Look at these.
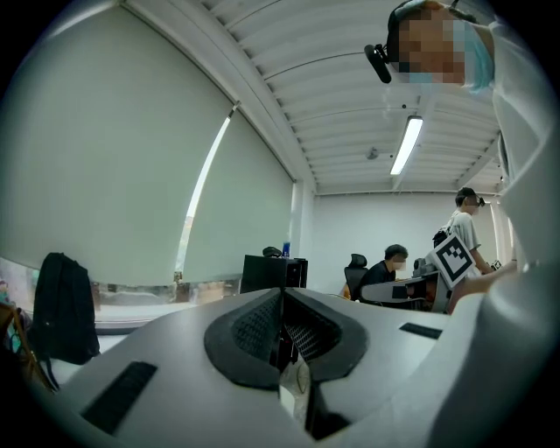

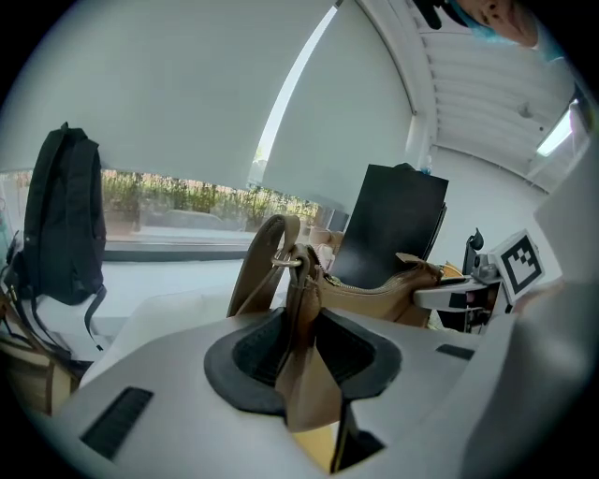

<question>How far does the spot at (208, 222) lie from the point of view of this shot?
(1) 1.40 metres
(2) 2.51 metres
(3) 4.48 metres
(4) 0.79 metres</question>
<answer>(4)</answer>
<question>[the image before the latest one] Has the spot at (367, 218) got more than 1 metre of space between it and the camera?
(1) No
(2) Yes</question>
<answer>(2)</answer>
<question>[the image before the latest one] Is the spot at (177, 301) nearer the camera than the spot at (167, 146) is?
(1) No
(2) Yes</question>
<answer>(1)</answer>
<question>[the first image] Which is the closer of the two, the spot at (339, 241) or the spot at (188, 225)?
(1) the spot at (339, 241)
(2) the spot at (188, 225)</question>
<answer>(2)</answer>
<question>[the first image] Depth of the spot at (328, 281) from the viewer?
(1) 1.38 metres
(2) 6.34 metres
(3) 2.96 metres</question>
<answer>(3)</answer>
